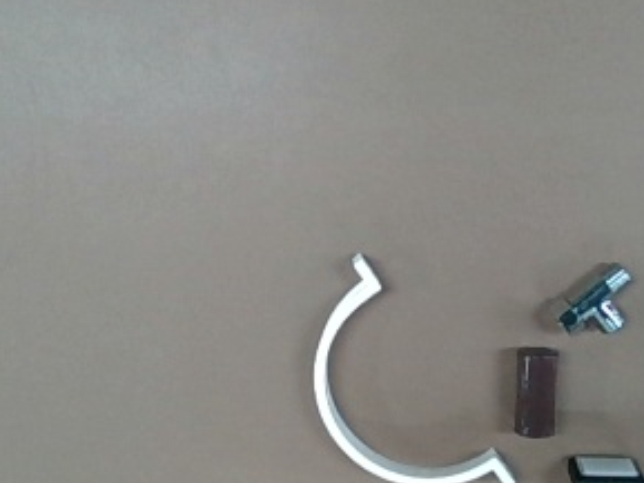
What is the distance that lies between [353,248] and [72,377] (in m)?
0.232

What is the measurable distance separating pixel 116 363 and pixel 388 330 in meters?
0.204

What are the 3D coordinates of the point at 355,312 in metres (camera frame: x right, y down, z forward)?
(0.025, 0.052, 0.625)

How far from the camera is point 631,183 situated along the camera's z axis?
60.0cm

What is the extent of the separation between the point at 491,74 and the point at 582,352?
0.209 metres

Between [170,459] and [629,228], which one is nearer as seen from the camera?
[629,228]

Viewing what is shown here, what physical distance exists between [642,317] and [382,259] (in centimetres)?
19.2

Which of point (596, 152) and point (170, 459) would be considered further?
point (170, 459)

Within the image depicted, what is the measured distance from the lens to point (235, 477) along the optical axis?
644 millimetres

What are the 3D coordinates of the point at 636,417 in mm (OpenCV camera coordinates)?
(230, 129, 613)

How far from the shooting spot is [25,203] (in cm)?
64.0

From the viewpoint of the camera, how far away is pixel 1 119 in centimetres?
63.6

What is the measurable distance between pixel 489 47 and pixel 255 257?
0.220 m

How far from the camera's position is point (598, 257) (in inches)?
23.88

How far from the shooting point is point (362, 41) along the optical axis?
1.999 feet

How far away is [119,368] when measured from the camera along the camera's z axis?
64.5 centimetres

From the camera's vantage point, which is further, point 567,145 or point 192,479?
point 192,479

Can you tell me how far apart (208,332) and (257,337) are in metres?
0.036

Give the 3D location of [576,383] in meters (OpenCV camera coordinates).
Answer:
(0.185, 0.104, 0.615)

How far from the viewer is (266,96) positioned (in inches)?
24.35

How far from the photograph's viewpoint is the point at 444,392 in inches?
24.57
